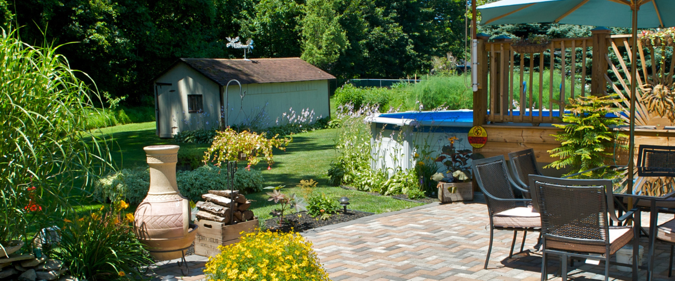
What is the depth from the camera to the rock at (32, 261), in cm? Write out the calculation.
Edge pixels: (20, 265), (46, 257)
Real span parallel to the image plane ≈ 17.6 cm
Span in the image = √((46 − 20)² + (265 − 257)²) = 27 px
Focal length ≈ 520 px
Depth = focal length × real span ÷ span in the image = 520 × 17.6 ÷ 27 = 339.0 cm
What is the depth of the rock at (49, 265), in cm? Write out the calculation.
Edge pixels: (36, 267), (62, 265)
Real span parallel to the image plane ≈ 17.8 cm
Span in the image = √((62 − 36)² + (267 − 265)²) = 26 px
Depth = focal length × real span ÷ span in the image = 520 × 17.8 ÷ 26 = 356.0 cm
